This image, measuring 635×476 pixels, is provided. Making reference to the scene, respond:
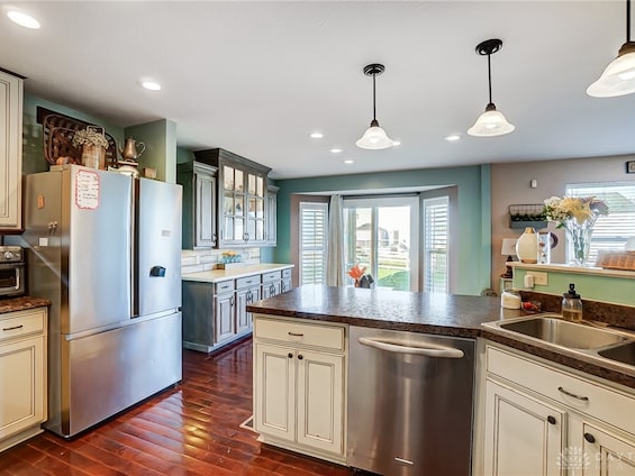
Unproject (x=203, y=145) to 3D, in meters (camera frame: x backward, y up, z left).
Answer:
(-3.80, 1.13, 1.39)

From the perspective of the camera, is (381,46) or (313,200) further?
(313,200)

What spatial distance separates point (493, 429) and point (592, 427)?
0.45 meters

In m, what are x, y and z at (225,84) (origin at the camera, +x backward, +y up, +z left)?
(-2.24, 1.10, 0.66)

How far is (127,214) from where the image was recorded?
239 cm

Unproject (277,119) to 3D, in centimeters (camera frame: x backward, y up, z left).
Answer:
(-290, 111, 38)

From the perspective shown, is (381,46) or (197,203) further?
(197,203)

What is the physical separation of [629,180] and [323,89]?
444 centimetres

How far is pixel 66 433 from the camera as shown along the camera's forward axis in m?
2.06

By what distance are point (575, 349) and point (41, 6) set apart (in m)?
2.82

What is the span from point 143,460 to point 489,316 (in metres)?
2.23

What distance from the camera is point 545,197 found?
4367 millimetres

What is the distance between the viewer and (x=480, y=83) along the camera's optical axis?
2159 millimetres

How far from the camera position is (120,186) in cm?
234

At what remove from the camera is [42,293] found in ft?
7.04

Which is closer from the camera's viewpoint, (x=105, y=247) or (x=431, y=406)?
(x=431, y=406)

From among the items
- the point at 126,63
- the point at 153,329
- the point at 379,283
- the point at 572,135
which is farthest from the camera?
the point at 379,283

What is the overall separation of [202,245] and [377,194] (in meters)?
3.28

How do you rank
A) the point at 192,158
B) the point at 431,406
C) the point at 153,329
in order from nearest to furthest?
the point at 431,406
the point at 153,329
the point at 192,158

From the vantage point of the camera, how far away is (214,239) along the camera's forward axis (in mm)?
4006

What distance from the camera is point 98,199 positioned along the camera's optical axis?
86.2 inches

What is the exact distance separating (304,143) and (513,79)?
2.15 m

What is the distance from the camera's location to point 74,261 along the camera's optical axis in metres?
2.05
